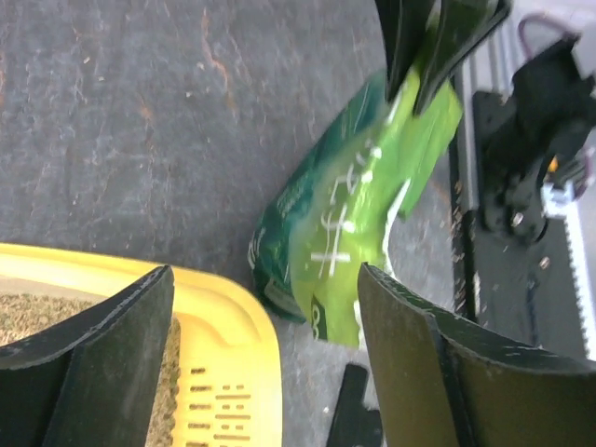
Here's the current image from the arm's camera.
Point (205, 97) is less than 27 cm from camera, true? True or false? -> False
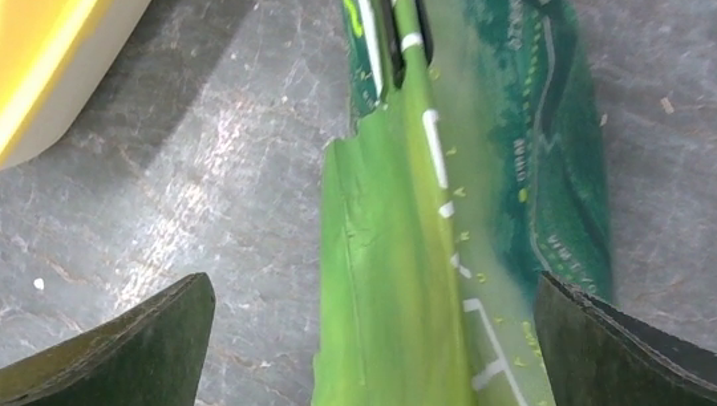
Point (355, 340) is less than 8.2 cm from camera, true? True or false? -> False
